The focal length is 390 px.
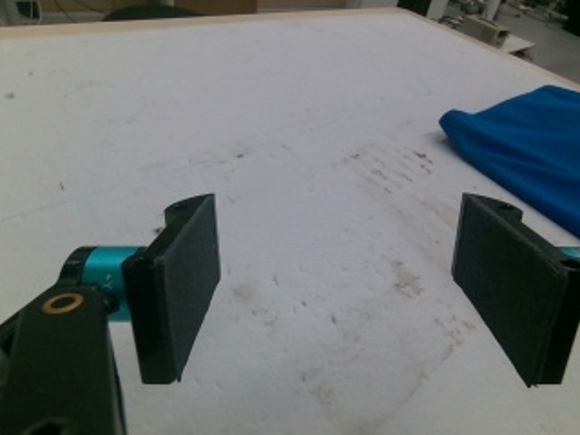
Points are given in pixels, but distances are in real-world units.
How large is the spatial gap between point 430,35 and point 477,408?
495 mm

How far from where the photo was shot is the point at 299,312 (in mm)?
164

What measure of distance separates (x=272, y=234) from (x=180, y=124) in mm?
111

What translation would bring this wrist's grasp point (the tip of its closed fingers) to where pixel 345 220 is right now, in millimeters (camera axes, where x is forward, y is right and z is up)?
(100, 16, 1)

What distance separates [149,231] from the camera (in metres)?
0.18

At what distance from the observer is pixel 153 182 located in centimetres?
21.0

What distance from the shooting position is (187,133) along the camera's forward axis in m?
0.25

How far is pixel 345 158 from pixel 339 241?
0.253ft

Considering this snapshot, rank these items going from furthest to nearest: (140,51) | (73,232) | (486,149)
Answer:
1. (140,51)
2. (486,149)
3. (73,232)

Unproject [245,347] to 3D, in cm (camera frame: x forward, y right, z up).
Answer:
(14.9, -1.7, -4.9)

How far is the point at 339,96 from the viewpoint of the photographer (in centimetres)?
32.2

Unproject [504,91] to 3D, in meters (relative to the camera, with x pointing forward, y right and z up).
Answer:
(0.399, 0.223, 0.131)

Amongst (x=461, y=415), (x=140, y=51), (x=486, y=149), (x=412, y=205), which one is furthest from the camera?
(x=140, y=51)

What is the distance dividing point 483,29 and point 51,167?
3.02 m

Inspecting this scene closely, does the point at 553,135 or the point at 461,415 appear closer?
the point at 461,415

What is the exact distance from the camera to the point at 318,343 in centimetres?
15.4

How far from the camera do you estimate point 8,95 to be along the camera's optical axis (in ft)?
0.82

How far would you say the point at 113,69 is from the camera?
297 millimetres

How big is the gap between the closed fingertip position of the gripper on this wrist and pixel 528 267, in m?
0.05

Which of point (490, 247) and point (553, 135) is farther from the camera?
point (553, 135)

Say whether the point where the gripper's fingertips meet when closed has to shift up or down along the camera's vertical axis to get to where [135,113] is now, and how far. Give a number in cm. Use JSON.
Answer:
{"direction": "up", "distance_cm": 7.0}

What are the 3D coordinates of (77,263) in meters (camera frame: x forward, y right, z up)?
(0.083, -0.044, -0.010)

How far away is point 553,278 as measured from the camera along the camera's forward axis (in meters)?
0.07

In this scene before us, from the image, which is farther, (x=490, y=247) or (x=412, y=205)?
(x=412, y=205)

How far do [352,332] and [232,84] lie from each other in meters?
0.23

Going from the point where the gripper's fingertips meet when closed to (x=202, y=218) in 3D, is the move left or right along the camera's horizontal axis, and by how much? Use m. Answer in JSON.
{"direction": "left", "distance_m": 0.035}

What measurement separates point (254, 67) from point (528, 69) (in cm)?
35.2
